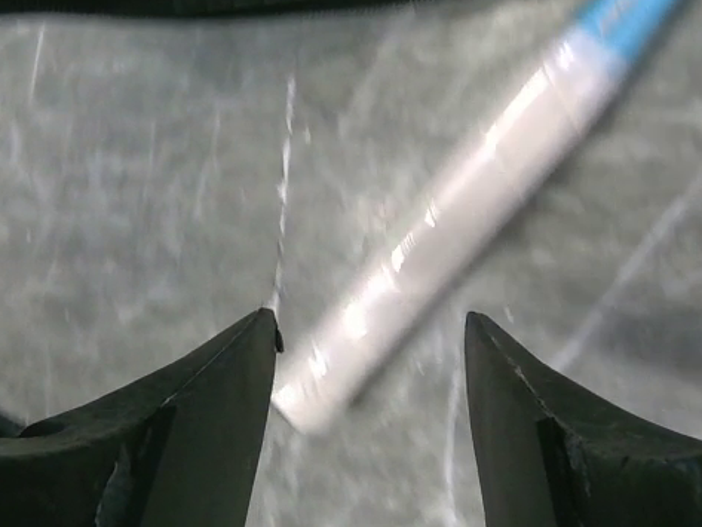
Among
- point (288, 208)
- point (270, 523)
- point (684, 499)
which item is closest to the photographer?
point (684, 499)

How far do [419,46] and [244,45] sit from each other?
0.070 meters

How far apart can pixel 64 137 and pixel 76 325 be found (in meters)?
0.095

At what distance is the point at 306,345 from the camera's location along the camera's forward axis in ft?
0.719

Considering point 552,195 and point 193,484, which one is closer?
point 193,484

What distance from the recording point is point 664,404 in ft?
0.593

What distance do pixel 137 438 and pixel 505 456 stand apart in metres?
0.057

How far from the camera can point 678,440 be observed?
0.226ft

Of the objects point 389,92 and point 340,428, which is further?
point 340,428

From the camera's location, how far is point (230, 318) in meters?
0.256

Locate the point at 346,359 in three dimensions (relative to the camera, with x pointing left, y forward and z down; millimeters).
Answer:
(1, 213, 35)

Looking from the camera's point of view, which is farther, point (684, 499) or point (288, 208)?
point (288, 208)

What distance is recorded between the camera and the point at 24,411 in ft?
1.132

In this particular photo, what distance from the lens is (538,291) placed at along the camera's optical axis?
7.51 inches

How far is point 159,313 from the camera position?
275 millimetres

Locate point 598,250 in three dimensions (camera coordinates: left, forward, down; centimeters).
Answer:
(-7.8, 17.9, -0.4)

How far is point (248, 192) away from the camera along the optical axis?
23.5 cm

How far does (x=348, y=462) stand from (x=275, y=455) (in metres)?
0.037

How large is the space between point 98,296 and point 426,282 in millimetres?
175

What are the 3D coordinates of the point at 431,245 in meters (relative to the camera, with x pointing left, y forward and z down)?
(-0.027, 0.192, -0.006)

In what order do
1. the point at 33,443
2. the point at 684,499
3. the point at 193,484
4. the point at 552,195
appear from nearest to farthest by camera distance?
the point at 684,499 < the point at 33,443 < the point at 193,484 < the point at 552,195

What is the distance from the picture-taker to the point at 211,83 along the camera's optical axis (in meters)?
0.230

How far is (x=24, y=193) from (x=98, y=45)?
92 millimetres
